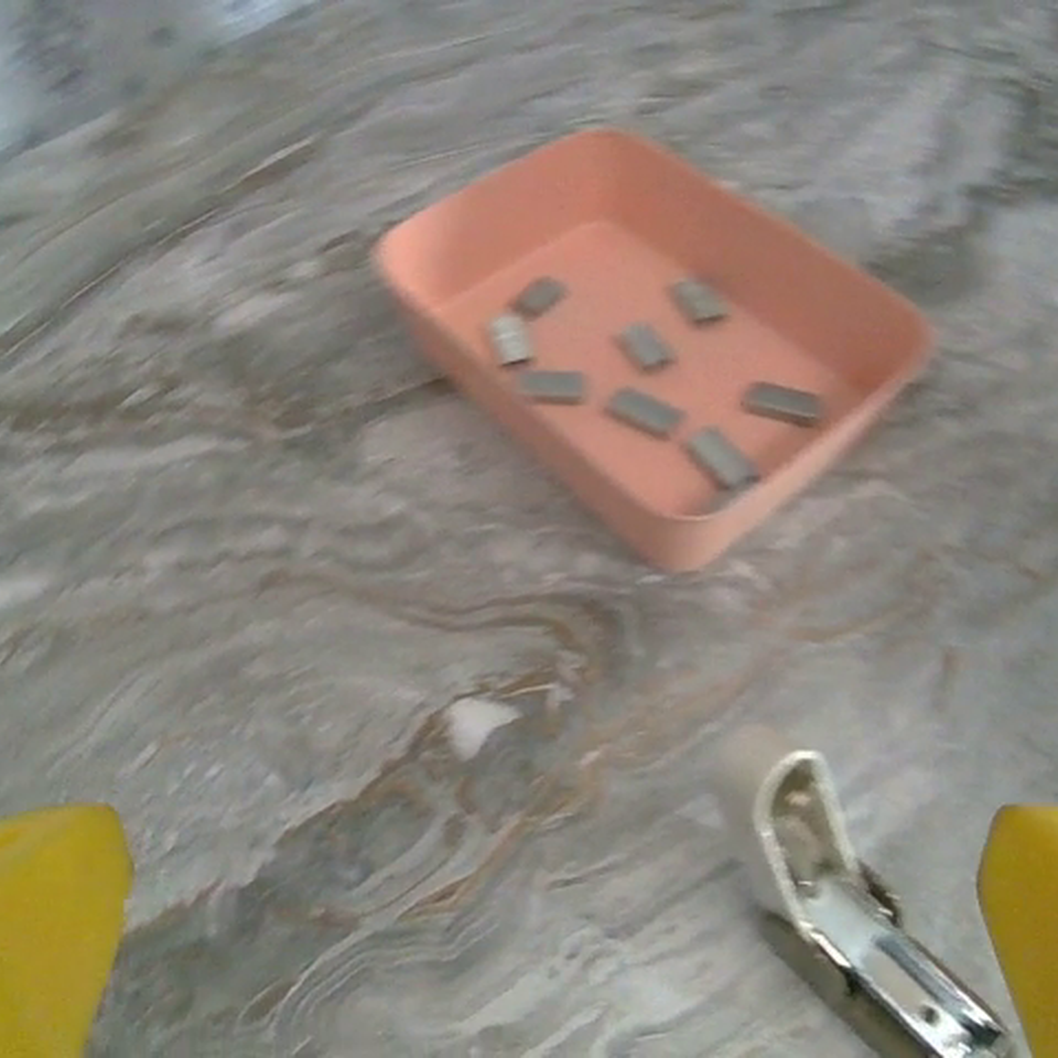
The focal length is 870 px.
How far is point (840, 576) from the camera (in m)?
0.294
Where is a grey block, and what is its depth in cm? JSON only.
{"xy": [640, 408], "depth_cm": 33.4}
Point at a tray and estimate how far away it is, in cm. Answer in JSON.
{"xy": [605, 214], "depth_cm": 39.6}
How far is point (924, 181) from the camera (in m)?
0.409
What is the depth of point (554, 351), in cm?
35.7
